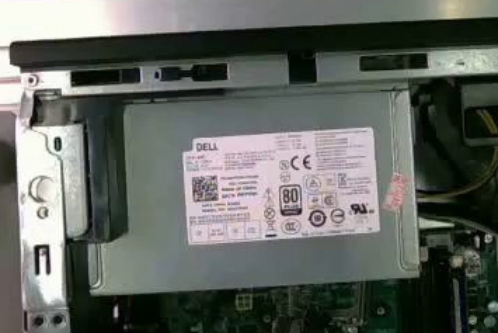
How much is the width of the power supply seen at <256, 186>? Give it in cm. Somewhere near 8 cm.
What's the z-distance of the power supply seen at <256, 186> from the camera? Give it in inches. Estimated at 9 in.
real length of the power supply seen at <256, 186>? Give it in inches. Looks like 4 in.
